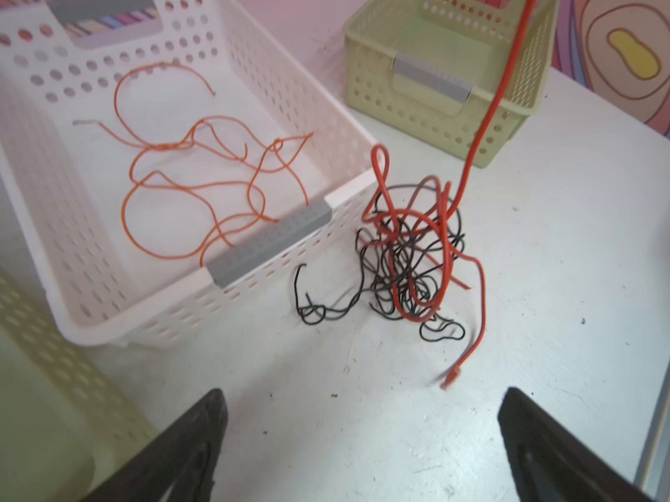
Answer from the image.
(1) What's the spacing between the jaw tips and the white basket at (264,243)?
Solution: 106 mm.
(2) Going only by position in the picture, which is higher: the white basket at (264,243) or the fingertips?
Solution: The white basket at (264,243).
